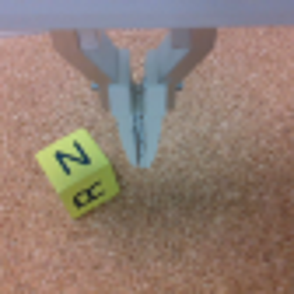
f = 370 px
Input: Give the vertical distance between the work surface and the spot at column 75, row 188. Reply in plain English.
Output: Its height is 1.2 inches.
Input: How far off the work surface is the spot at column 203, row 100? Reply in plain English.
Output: Its height is 0.0 inches.
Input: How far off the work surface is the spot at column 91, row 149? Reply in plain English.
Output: It's 1.4 inches up.
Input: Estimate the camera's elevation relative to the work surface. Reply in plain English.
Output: It's 8.2 inches up.
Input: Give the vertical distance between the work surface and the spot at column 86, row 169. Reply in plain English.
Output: It's 1.4 inches up.
